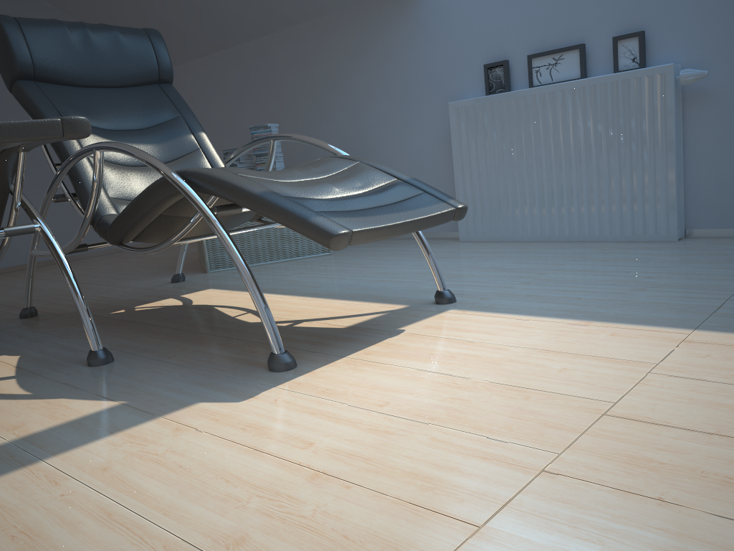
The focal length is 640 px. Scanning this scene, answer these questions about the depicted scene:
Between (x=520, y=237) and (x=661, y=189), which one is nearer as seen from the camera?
(x=661, y=189)

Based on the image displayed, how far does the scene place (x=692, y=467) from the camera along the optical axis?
97cm

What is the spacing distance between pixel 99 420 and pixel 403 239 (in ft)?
9.37

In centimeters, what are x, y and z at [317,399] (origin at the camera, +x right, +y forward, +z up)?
(-11, 143, -28)

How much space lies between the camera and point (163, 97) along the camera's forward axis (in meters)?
2.92

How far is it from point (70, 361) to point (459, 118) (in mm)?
2433

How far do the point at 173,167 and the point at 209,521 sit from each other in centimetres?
202

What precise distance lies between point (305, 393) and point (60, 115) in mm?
1717

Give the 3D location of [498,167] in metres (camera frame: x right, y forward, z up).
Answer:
(0.72, 3.47, 0.59)

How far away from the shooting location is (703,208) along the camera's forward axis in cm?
296

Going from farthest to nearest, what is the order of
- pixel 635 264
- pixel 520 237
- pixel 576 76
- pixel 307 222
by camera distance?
1. pixel 520 237
2. pixel 576 76
3. pixel 635 264
4. pixel 307 222

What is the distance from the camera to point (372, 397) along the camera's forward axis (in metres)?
1.41

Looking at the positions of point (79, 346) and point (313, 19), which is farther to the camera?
point (313, 19)

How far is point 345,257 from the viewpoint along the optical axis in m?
3.59

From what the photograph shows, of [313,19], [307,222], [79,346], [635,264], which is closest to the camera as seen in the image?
[307,222]

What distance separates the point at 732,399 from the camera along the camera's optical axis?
46.9 inches

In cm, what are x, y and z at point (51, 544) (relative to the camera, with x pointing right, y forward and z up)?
(-47, 95, -40)

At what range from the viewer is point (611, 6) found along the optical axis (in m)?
3.05

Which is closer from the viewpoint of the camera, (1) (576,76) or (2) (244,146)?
(2) (244,146)

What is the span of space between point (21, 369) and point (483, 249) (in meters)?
2.23

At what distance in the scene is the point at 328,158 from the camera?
226cm

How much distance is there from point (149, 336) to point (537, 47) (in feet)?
7.99

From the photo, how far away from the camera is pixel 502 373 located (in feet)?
4.81
